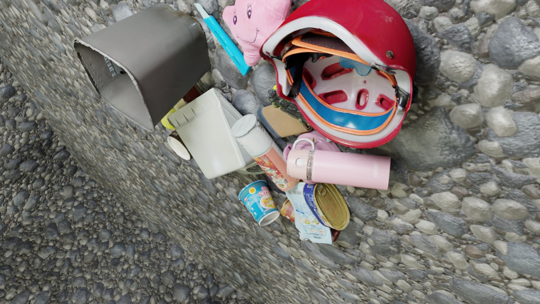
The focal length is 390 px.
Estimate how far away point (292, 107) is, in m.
0.696
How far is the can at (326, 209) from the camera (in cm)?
96.0
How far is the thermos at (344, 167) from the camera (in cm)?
76.9
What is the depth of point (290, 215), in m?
1.067
